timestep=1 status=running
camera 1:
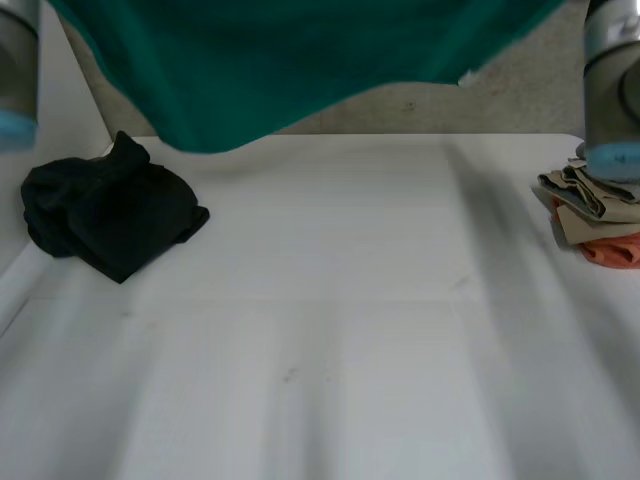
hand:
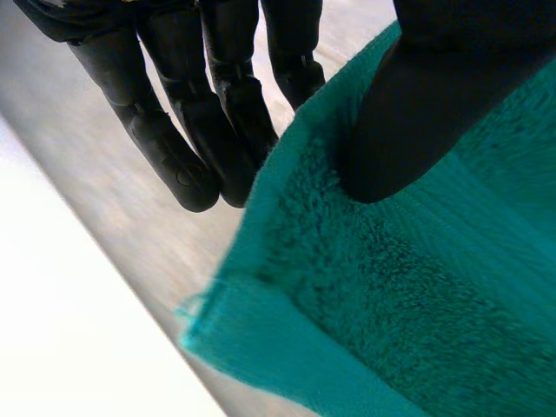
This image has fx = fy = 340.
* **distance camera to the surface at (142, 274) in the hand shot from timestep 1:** 25.6in
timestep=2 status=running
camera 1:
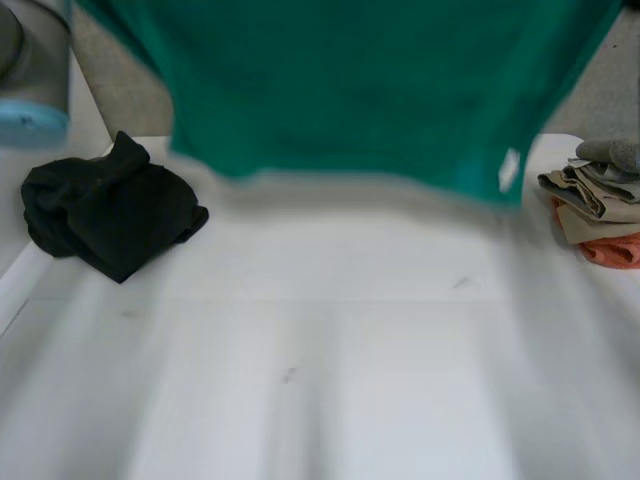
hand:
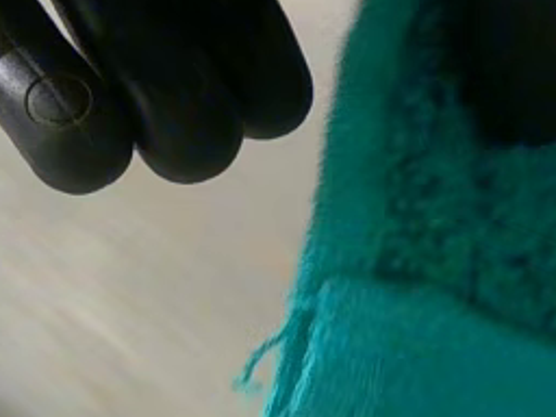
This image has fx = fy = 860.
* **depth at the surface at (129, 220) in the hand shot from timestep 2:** 23.4in
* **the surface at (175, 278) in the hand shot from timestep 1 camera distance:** 24.3in
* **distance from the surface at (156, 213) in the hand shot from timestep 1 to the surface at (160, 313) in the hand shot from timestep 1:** 7.5in
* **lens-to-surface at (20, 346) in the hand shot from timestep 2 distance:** 24.4in
